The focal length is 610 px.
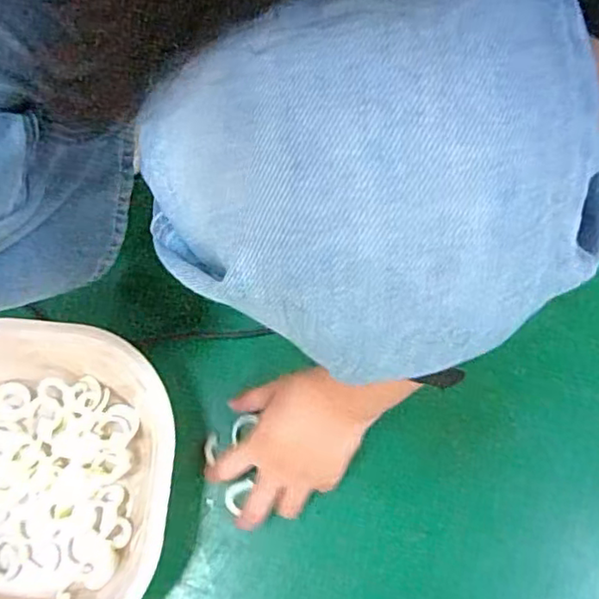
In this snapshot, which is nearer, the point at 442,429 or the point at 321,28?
the point at 321,28

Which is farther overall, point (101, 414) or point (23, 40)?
point (101, 414)

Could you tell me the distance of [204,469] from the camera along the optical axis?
0.540 m

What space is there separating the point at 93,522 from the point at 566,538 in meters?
0.392

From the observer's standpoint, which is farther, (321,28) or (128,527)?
(128,527)

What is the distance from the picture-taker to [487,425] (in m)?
0.570

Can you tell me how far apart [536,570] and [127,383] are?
0.370 m

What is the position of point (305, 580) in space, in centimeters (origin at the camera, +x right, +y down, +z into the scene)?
(0.2, 22.9, 52.5)

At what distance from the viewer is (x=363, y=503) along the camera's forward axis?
1.804 feet

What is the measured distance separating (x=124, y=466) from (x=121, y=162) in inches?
10.41

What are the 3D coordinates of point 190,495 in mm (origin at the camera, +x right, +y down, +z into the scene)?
(-96, 167, 538)

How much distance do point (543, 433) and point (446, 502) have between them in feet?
0.346

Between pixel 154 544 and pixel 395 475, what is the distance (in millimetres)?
218

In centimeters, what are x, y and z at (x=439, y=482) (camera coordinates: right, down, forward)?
(11.8, 15.6, 55.7)

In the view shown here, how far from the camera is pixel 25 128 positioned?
297 millimetres

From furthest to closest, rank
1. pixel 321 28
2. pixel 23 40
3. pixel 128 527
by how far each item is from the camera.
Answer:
pixel 128 527
pixel 23 40
pixel 321 28

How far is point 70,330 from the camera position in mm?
499

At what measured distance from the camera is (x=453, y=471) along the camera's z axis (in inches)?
22.00

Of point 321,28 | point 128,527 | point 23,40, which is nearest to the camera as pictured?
point 321,28

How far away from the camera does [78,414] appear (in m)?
0.536

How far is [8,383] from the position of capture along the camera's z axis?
1.760ft

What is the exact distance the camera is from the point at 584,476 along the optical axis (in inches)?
22.03

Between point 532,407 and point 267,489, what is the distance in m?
0.252
